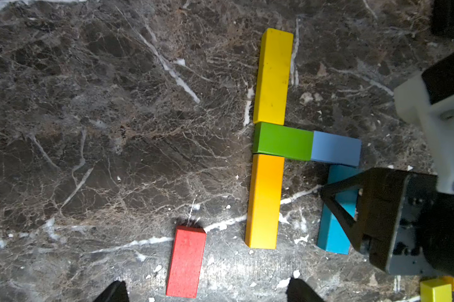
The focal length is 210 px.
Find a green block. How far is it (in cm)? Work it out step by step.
Position in the image: (281, 140)
Edges: (254, 137), (312, 145)
Apparent size = sqrt((312 - 254)**2 + (145 - 137)**2) = 59 px
Actual size ~ 6.4 cm
Distance = focal length * actual size / apparent size = 210 * 6.4 / 59 = 22.8 cm
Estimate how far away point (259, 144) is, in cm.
21.1
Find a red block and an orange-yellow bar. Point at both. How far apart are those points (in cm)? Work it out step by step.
Red block: at (186, 262), depth ~ 20.0 cm
Orange-yellow bar: at (263, 201), depth ~ 21.3 cm
Difference in the image plane ~ 9.5 cm
Depth difference = 21.3 - 20.0 = 1.3 cm
Straight-line distance = sqrt(difference in the image plane**2 + depth difference**2) = sqrt(9.5**2 + 1.3**2) = 9.6 cm
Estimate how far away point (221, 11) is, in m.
0.218
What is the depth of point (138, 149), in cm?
20.6
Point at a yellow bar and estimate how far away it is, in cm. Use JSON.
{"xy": [274, 74], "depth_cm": 21.3}
